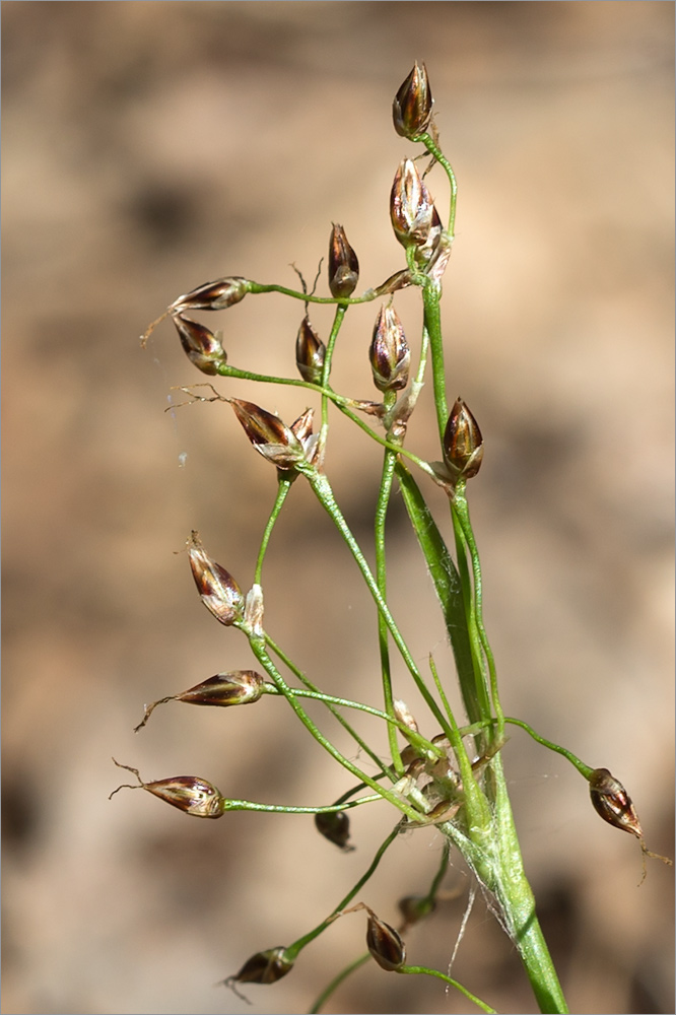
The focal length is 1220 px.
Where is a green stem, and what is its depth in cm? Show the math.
Pixel: (381, 588)
Opposite edges: (387, 451), (399, 773)
Size in the image = √((399 - 387)² + (773 - 451)²) = 322 px
Actual size ≈ 1.6 cm
Depth = focal length · actual size / size in the image = 1220 · 1.6 / 322 = 6.1 cm
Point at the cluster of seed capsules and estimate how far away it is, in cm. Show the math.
Pixel: (310, 454)
Opposite edges: (274, 979), (416, 63)
Size in the image = √((416 - 274)² + (979 - 63)²) = 927 px
Actual size ≈ 4.5 cm
Depth = focal length · actual size / size in the image = 1220 · 4.5 / 927 = 5.9 cm
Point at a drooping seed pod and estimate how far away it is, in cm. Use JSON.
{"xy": [216, 692], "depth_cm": 5.9}
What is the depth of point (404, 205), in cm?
6.0
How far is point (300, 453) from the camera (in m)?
0.06
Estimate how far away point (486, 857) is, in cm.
6.3
